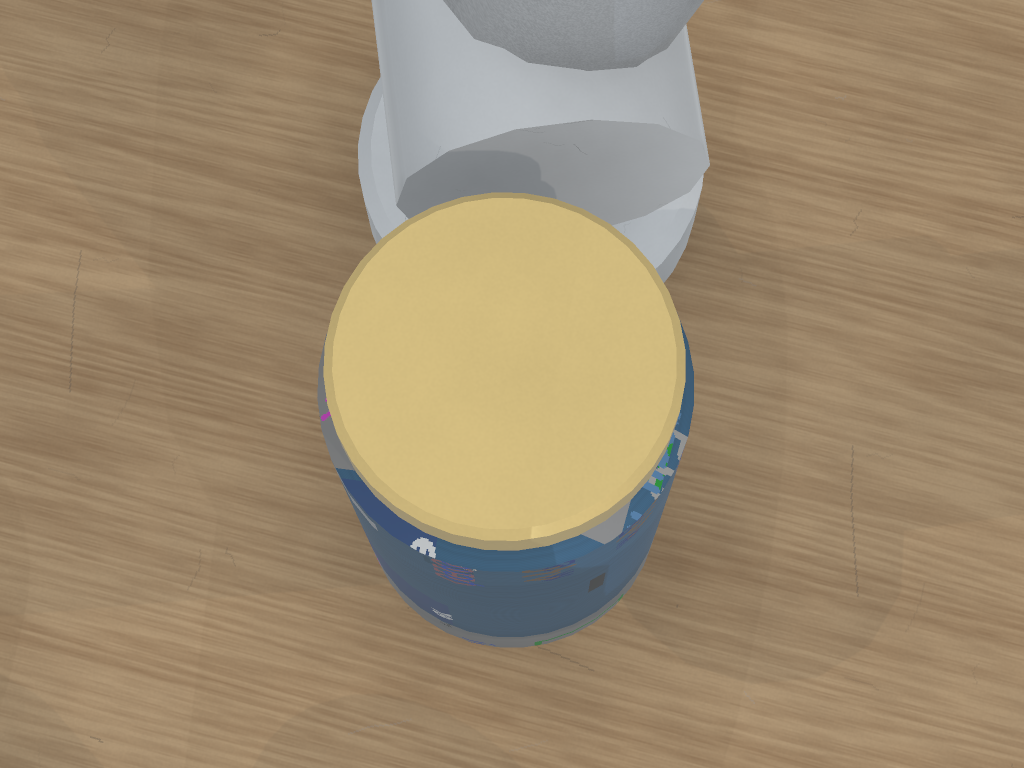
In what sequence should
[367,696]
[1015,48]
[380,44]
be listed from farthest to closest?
[1015,48]
[367,696]
[380,44]

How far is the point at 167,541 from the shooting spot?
530 mm

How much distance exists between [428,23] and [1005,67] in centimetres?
22.0

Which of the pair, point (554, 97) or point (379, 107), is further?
point (379, 107)

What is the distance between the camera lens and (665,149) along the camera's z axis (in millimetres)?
429

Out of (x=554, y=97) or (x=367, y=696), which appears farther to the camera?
(x=367, y=696)

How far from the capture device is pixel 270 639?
0.522m

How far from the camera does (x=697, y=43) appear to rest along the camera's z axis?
56.8cm

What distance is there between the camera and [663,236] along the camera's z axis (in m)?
0.516

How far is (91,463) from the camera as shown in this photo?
536 mm

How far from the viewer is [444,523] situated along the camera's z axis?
0.378 metres

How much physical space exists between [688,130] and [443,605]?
131mm

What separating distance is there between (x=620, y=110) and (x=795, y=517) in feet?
0.537

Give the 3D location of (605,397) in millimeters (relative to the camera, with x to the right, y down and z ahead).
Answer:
(19, 3, 383)

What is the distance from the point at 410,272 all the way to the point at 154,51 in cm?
21.4

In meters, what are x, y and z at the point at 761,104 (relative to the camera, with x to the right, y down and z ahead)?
(0.075, -0.084, 0.563)

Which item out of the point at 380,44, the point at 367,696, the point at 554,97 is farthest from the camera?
the point at 367,696

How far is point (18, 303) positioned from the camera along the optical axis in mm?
549

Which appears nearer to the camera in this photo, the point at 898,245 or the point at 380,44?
the point at 380,44

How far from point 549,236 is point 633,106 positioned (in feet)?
0.134

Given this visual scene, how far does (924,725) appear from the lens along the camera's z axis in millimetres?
514

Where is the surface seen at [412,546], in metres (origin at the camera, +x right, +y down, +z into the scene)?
(-0.021, 0.034, 0.396)
